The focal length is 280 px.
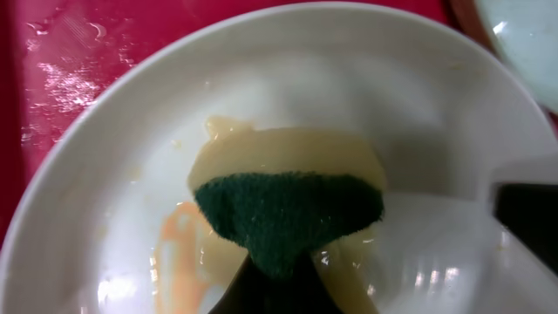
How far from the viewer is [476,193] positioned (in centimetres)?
11.3

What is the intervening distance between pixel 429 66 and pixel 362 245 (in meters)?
0.071

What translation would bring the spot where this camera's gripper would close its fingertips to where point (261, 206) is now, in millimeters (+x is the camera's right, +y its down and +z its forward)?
(-5, -17, 1)

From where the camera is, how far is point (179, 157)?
9.6 cm

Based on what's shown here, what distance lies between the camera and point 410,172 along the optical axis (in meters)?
0.108

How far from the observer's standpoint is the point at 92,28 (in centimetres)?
8.3

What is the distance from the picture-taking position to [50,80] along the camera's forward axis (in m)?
0.083

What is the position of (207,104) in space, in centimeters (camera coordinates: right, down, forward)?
(-2.5, -1.8, 9.6)

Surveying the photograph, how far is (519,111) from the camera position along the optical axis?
0.111 m

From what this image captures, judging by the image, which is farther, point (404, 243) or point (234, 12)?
point (404, 243)

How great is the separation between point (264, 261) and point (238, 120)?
47 millimetres

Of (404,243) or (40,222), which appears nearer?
(40,222)

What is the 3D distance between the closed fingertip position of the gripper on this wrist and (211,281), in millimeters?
27

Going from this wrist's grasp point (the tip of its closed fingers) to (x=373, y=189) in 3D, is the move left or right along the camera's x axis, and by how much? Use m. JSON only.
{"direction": "right", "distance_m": 0.036}

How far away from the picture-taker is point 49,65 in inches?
3.24

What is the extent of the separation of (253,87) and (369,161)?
5.0 centimetres

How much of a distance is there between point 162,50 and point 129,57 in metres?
0.010

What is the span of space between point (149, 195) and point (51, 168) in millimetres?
29

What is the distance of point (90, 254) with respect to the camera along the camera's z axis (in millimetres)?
94

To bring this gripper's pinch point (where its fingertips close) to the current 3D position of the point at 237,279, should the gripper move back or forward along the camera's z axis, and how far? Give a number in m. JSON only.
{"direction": "back", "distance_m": 0.026}

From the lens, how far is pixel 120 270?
0.097 m

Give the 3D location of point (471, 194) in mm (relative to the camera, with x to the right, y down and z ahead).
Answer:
(77, 15, 113)

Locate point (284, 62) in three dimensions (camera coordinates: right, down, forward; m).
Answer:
(0.002, -0.033, 0.097)

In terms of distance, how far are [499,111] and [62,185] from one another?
15.8 centimetres

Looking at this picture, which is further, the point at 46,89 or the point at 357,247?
the point at 357,247
